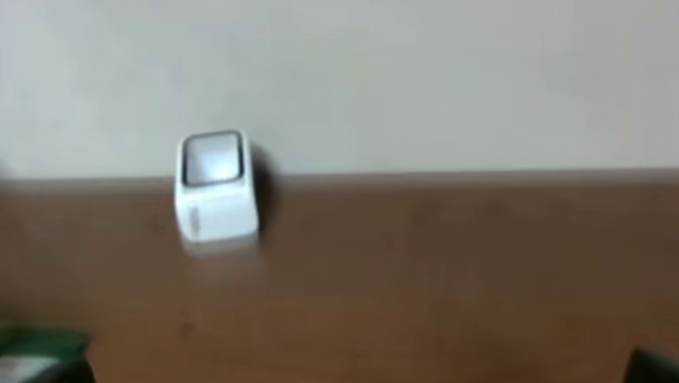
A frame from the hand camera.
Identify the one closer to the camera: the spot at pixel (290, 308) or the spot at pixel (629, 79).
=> the spot at pixel (290, 308)
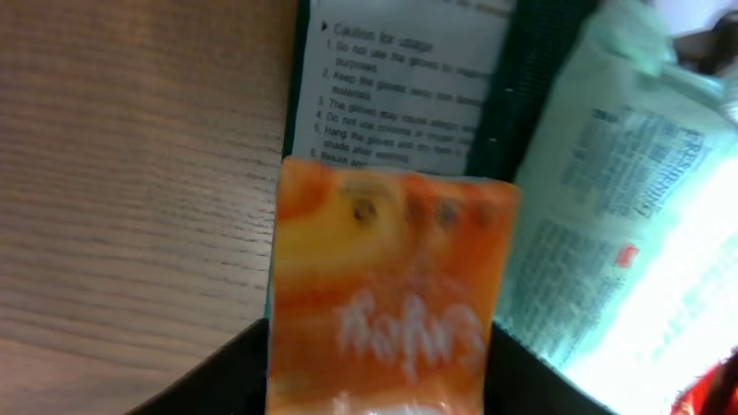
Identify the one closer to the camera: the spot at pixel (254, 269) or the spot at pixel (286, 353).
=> the spot at pixel (286, 353)
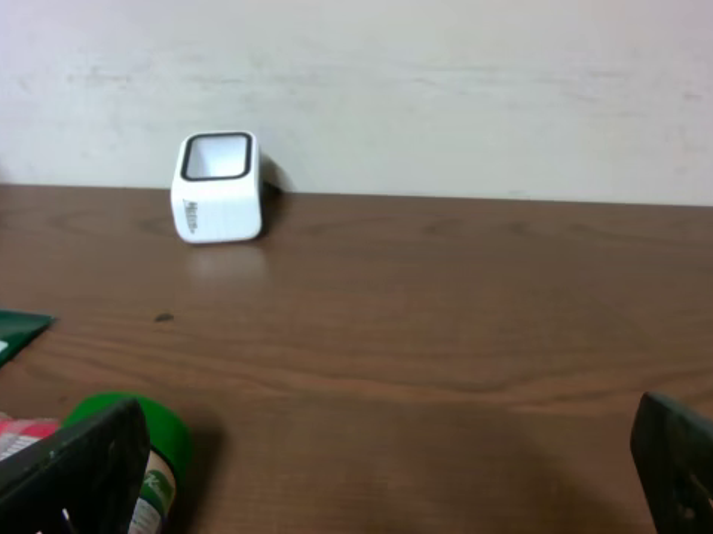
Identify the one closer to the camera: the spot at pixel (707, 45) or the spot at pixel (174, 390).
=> the spot at pixel (174, 390)
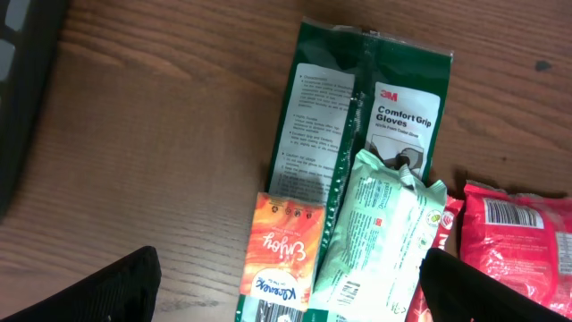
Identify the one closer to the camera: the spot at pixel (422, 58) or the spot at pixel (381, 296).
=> the spot at pixel (381, 296)
